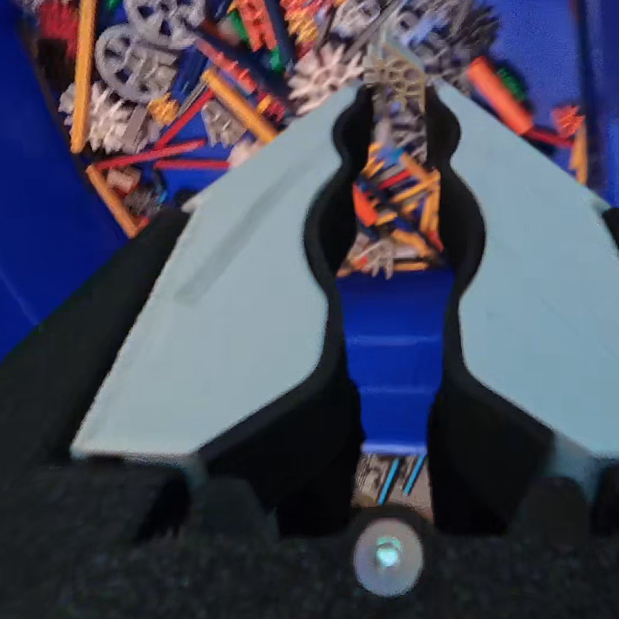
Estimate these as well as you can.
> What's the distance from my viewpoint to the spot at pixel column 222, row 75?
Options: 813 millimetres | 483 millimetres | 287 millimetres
287 millimetres
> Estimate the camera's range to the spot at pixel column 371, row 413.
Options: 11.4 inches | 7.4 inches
11.4 inches
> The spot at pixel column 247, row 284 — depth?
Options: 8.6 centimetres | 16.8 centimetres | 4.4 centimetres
8.6 centimetres
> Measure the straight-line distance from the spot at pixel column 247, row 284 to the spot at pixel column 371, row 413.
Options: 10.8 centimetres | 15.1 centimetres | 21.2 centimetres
21.2 centimetres
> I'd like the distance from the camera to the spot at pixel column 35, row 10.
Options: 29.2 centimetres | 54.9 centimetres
29.2 centimetres
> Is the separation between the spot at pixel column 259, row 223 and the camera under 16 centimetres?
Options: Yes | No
Yes
